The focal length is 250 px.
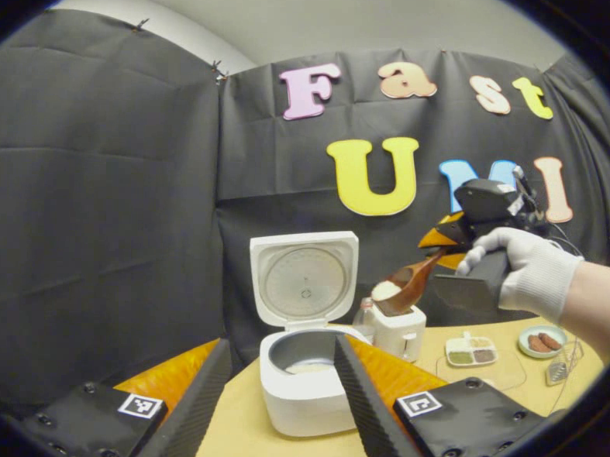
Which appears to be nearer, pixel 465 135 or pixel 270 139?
pixel 465 135

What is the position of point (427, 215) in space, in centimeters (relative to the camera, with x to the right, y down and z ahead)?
(46.2, -5.6, 85.0)

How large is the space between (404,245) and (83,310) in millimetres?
1123

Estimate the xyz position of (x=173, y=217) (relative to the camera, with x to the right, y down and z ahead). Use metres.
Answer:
(-0.499, -0.051, 0.844)

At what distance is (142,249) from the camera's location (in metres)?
0.71

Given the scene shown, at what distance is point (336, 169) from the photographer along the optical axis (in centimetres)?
94.6

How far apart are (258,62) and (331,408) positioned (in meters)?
3.49

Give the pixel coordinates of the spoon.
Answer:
(407,286)

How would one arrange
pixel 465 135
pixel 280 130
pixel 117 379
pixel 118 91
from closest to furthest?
pixel 117 379
pixel 118 91
pixel 465 135
pixel 280 130

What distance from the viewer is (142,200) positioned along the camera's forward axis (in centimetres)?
72.2

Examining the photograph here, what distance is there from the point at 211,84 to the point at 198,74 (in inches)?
4.05

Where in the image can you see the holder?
(400, 331)

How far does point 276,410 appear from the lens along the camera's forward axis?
1.013 ft

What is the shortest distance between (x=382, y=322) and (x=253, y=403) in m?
0.40

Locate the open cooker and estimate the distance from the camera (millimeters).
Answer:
[305, 386], 332 millimeters

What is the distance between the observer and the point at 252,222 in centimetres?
102.3

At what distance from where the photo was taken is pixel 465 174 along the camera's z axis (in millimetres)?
788

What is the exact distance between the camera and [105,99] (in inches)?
21.10

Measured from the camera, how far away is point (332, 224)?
3.113 feet

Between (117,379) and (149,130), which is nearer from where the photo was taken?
(117,379)
